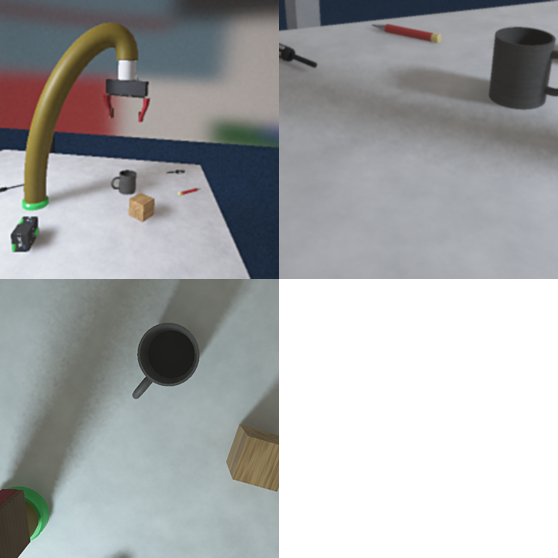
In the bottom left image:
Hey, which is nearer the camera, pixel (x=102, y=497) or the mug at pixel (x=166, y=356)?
The mug at pixel (x=166, y=356).
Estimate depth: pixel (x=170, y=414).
~16.5 inches.
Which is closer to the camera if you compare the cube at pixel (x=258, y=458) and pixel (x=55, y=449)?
The cube at pixel (x=258, y=458).
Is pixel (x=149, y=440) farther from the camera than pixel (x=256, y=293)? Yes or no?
Yes.
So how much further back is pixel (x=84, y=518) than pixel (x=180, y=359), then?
~3.4 inches.
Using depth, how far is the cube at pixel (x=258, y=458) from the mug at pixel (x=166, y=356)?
~7.3 inches.
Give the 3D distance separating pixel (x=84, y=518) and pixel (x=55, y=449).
~4.8 inches.
